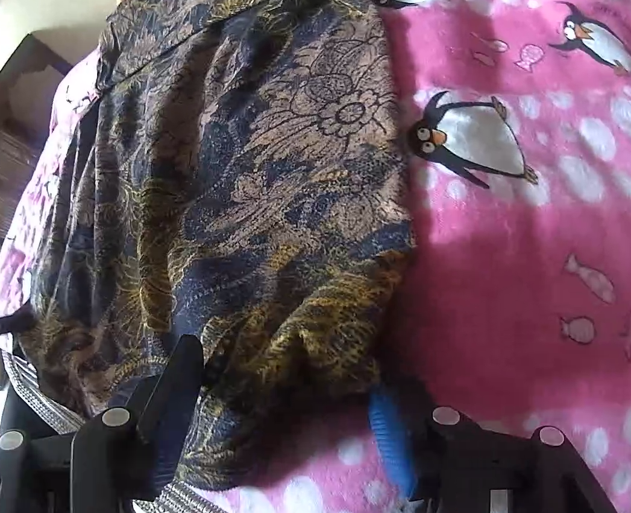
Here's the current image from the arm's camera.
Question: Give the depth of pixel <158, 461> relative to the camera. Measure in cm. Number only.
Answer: 7

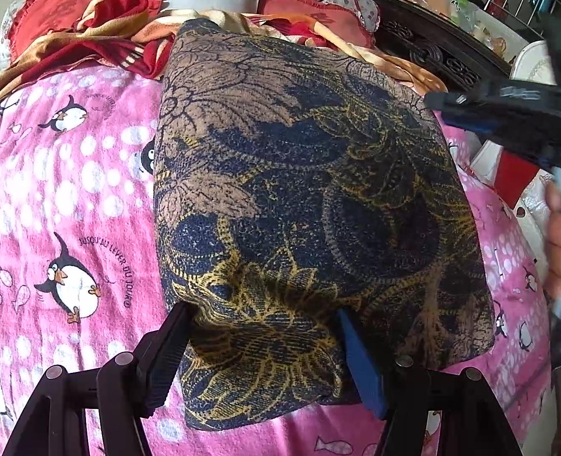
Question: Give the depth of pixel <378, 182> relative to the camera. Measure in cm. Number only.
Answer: 14

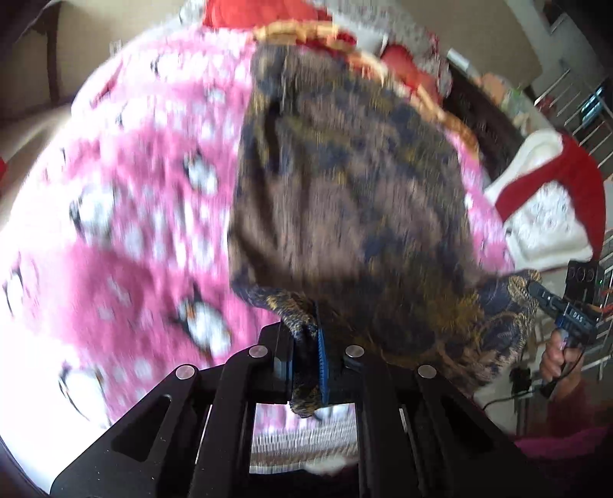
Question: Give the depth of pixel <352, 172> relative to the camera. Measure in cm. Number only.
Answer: 29

